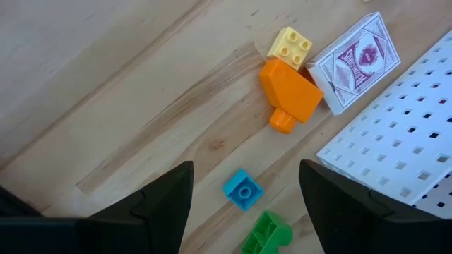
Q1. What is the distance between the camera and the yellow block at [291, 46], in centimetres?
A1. Approximately 22.8 cm.

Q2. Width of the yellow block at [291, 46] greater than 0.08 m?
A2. No

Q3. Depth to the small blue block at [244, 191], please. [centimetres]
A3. It's about 25.4 cm away.

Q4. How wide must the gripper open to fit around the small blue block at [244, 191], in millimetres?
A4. Roughly 38 mm.

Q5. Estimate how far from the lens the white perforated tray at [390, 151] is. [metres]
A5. 0.212 m or so.

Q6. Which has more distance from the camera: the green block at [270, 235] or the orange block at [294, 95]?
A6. The green block, it's more distant.

